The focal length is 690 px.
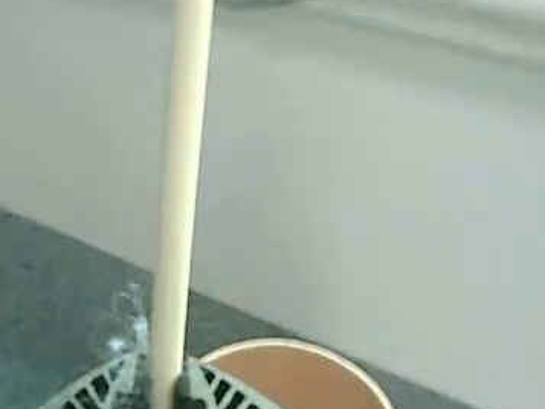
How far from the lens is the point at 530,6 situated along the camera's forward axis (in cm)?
30.4

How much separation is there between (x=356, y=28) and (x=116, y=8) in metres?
0.15

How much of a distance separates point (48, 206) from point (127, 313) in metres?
0.12

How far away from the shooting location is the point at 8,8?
0.46 meters

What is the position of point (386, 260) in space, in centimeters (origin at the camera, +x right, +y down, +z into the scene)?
(7.0, 3.5, 43.3)

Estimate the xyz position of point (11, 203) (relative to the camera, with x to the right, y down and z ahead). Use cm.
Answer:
(-22.6, -0.1, 58.1)

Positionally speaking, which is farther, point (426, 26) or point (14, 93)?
point (14, 93)

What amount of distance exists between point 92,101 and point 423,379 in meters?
0.29

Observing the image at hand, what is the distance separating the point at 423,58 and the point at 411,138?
4.5 cm

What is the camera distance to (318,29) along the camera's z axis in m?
0.37

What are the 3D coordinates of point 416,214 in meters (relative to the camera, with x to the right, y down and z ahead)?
(0.082, 0.006, 0.406)

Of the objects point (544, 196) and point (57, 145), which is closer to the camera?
point (544, 196)

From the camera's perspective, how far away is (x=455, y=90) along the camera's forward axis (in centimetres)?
35.5

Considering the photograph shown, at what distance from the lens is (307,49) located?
1.238 ft

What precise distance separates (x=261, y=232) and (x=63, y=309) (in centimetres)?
16.7

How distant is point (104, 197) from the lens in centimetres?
52.1

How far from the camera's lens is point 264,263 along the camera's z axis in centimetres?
47.9

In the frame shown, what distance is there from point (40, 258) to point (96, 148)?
0.391ft

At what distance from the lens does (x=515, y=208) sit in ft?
1.24

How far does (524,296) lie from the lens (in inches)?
15.93
